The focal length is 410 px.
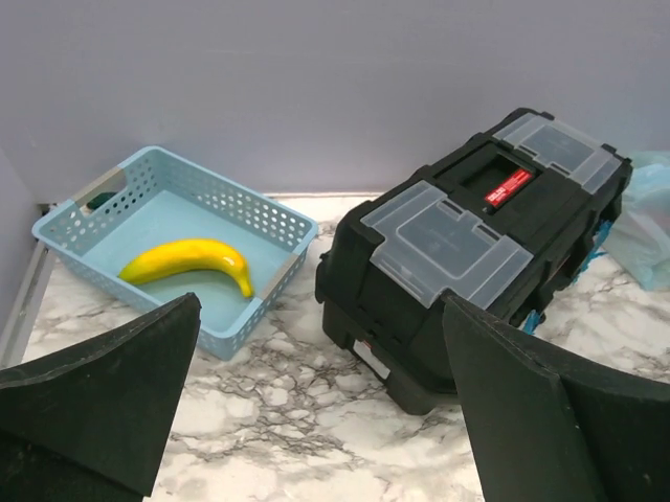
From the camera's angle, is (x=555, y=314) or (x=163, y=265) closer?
(x=163, y=265)

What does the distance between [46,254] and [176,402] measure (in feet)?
1.92

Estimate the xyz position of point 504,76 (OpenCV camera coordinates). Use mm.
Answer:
(252, -272, 616)

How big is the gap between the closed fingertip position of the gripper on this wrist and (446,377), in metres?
0.28

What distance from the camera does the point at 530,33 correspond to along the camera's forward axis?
0.57m

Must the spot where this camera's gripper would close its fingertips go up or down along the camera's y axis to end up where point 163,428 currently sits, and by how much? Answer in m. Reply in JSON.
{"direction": "down", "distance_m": 0.033}

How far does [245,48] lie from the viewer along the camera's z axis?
52.6cm

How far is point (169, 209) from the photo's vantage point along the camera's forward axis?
64.1cm

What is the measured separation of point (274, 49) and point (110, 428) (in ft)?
1.77

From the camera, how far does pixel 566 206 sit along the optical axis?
0.45m

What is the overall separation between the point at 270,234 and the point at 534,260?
0.37 m

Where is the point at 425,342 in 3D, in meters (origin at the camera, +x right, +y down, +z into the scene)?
(0.081, 0.080, 0.380)

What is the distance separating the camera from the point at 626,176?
1.696ft

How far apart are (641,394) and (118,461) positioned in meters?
0.11

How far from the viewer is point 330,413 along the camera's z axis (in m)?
0.48

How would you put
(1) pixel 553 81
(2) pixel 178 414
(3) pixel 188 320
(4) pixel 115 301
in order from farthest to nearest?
(1) pixel 553 81 > (4) pixel 115 301 > (2) pixel 178 414 > (3) pixel 188 320

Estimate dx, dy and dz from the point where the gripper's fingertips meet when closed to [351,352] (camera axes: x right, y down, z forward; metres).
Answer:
(0.024, 0.107, 0.383)

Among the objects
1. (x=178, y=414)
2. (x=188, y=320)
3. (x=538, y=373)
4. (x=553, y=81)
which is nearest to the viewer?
(x=538, y=373)

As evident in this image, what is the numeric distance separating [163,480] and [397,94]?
576mm

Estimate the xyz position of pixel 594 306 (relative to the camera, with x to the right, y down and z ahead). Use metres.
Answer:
(0.400, 0.080, 0.635)

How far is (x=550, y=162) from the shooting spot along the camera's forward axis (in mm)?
506

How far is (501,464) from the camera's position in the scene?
3.93 inches

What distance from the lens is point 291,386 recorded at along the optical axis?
1.620 ft

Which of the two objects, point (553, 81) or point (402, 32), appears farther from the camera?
point (553, 81)

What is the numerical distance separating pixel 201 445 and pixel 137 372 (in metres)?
0.39

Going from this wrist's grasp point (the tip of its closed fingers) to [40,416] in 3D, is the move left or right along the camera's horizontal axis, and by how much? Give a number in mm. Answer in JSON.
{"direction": "left", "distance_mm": 46}
